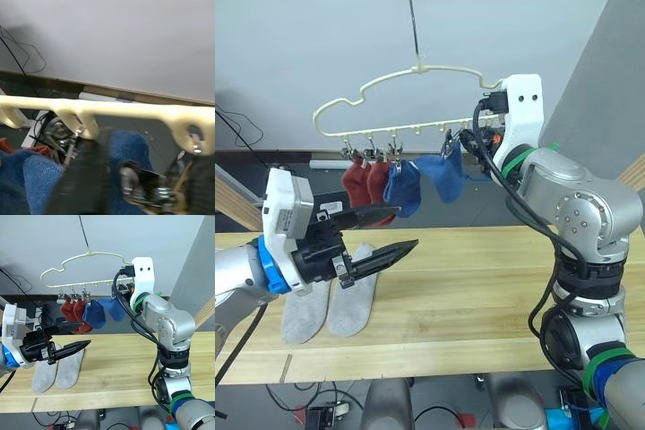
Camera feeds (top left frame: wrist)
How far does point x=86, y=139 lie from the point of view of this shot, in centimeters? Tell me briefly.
In camera coordinates, point x=86, y=139 has a depth of 9.0 cm.
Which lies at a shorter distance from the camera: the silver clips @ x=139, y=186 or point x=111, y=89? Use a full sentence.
Looking at the silver clips @ x=139, y=186 and point x=111, y=89, what sits nearer the lens is the silver clips @ x=139, y=186.
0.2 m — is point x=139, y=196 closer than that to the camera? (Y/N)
Y
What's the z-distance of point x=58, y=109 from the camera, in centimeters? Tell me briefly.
The z-distance from the camera to point x=58, y=109 is 8.6 cm.
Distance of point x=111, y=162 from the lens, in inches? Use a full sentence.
In this image, the depth of point x=111, y=162 is roughly 4.0 in.
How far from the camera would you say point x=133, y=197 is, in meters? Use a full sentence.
From where the picture was taken, point x=133, y=197 is about 0.094 m away.
